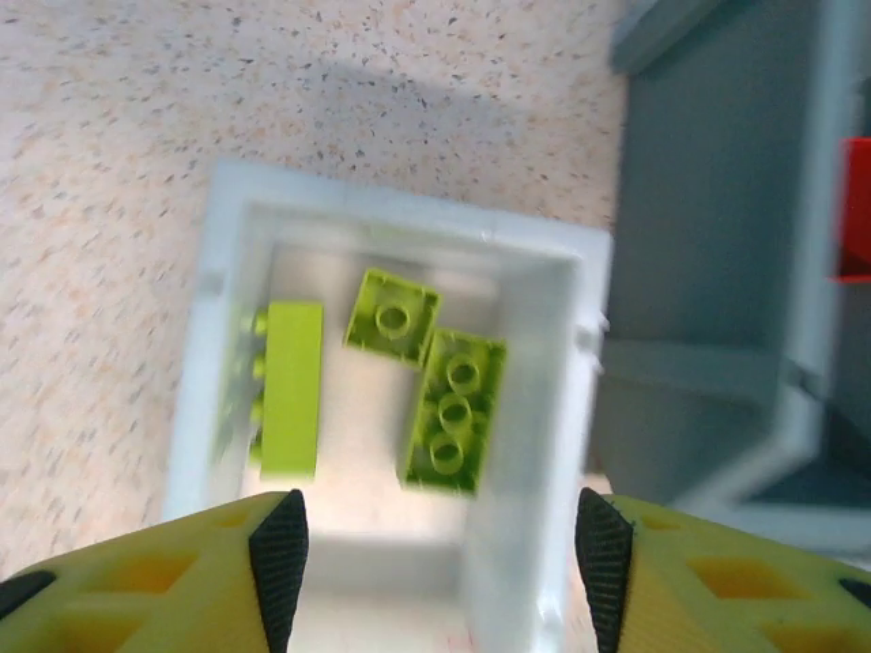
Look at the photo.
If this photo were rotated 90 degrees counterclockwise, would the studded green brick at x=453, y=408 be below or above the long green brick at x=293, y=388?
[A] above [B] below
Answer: [A] above
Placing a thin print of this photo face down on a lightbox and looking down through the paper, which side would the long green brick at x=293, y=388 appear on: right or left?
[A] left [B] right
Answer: [B] right
